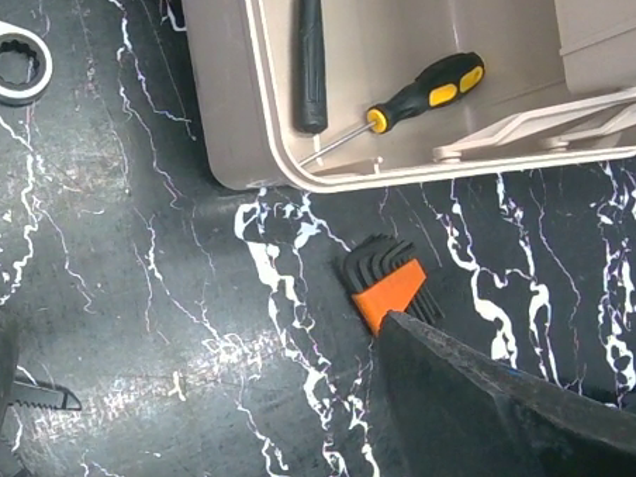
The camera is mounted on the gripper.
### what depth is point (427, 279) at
Approx. 39.9 centimeters

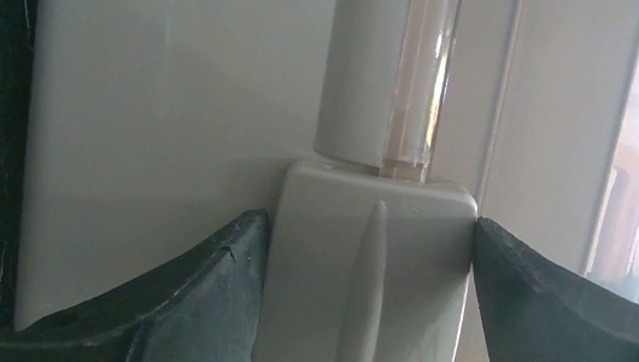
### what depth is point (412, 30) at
Approx. 14.7 centimeters

